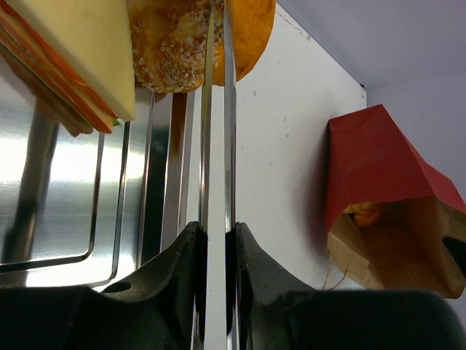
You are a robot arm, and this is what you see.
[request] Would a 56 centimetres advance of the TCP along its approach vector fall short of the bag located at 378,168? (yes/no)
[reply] no
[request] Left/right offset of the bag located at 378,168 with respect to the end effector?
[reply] right 238 millimetres
